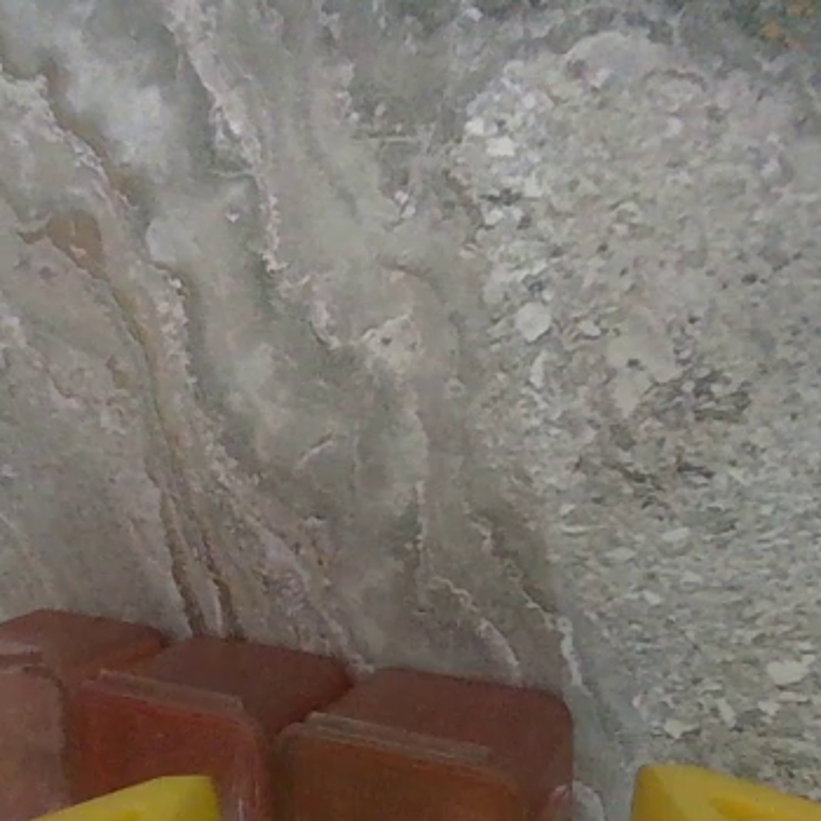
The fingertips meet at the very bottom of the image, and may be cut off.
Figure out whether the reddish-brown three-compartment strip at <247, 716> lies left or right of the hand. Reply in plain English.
Measured against the claw, the reddish-brown three-compartment strip at <247, 716> lies left.
